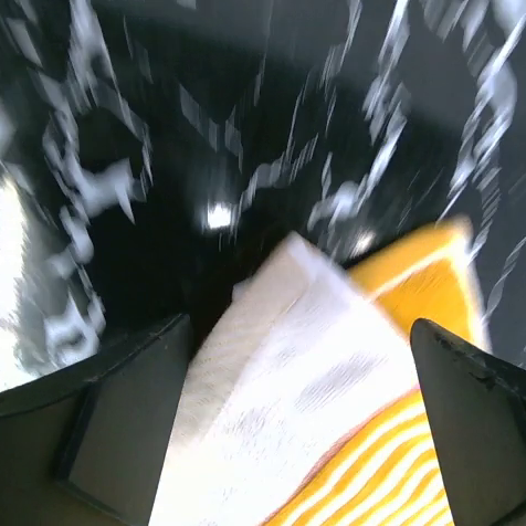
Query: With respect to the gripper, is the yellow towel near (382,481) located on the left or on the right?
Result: Right
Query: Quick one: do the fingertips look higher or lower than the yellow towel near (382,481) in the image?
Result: Higher
